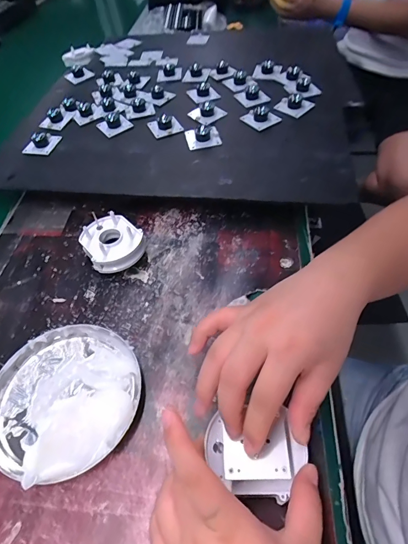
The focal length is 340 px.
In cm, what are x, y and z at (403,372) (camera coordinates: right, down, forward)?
(28.0, 14.1, 48.2)

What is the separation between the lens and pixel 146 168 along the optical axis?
0.443 metres

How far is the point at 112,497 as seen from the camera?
252 mm

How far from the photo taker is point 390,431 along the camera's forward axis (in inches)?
14.12

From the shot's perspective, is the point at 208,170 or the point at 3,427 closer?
the point at 3,427

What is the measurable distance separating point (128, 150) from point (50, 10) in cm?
121.4

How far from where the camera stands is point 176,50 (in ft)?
2.744

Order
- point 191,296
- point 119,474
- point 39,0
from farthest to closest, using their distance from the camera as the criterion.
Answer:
point 39,0, point 191,296, point 119,474

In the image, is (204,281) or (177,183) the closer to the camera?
(204,281)

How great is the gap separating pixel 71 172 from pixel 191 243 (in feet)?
0.637

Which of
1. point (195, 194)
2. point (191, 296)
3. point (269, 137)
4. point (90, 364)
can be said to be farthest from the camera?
point (269, 137)

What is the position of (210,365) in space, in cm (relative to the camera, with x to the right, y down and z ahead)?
(0.4, 6.1, 22.7)

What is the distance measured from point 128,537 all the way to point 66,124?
52.9cm

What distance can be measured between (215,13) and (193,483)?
1034 mm

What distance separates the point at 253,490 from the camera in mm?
226

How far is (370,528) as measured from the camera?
350 mm

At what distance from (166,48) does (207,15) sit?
0.554 feet

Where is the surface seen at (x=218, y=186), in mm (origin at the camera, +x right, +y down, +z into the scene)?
(17, -104, 417)

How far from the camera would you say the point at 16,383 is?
0.310 metres

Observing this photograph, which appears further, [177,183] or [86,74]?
[86,74]

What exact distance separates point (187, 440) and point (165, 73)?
0.610 metres

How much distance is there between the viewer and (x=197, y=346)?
9.82 inches

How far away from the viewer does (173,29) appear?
811mm
